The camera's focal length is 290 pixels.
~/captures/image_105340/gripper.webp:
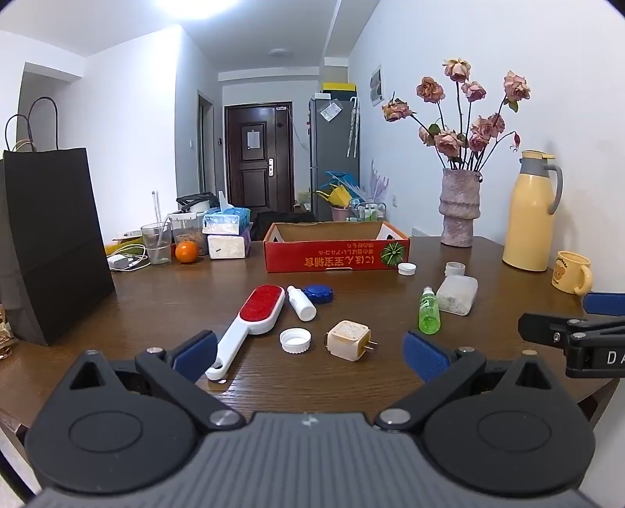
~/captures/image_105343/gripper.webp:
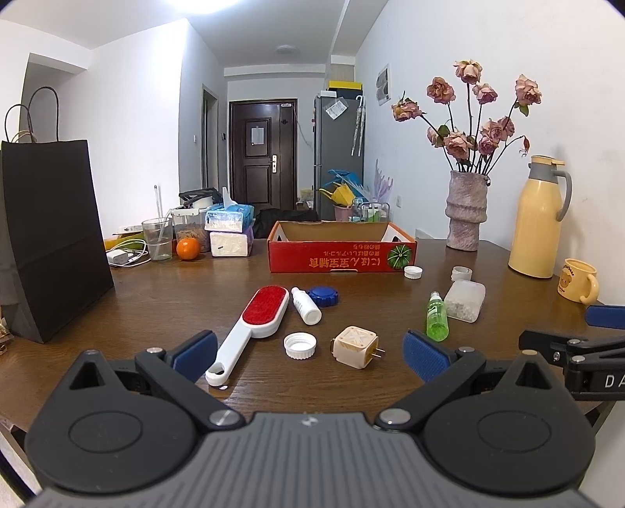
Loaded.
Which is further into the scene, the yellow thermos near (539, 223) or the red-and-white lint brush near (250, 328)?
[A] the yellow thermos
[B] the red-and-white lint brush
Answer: [A]
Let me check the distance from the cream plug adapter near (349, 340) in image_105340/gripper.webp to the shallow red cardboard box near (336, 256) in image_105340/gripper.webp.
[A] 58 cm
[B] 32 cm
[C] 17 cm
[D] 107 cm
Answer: [B]
